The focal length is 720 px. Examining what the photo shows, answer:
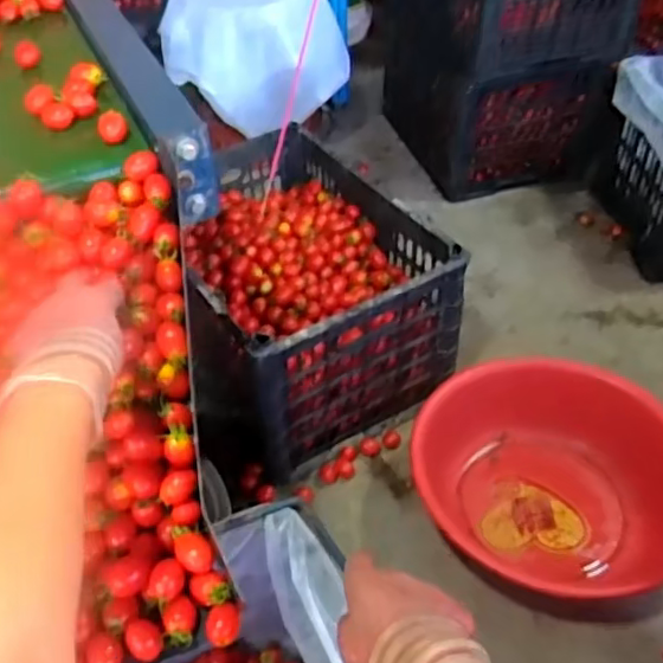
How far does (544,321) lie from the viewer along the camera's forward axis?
130.5cm

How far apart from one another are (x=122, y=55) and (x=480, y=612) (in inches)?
31.32

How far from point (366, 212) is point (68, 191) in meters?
0.608

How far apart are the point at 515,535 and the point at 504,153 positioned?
0.848 meters

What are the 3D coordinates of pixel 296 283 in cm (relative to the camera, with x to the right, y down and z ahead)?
(-5.8, -7.2, 109.1)

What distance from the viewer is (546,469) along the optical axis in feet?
3.453

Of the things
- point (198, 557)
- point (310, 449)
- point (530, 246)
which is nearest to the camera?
point (198, 557)

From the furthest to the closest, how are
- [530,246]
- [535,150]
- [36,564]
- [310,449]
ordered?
[535,150]
[530,246]
[310,449]
[36,564]

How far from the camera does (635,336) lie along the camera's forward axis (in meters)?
1.249

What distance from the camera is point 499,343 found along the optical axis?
1.329m

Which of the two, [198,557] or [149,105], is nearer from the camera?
[198,557]

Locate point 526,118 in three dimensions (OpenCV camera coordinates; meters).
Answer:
(0.391, -0.435, 1.512)

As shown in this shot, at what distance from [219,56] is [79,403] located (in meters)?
1.224

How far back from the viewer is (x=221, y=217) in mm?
1191

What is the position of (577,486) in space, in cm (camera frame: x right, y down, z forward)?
(33.8, 21.7, 103.8)

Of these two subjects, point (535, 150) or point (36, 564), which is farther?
point (535, 150)

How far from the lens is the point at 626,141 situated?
1436 millimetres

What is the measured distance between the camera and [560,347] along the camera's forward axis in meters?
1.297

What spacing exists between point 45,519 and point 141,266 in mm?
293

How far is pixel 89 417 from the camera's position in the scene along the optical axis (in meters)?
0.439

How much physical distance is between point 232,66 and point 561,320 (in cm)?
83.9

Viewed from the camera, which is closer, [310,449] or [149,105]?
[149,105]

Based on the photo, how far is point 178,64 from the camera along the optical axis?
149.9 cm
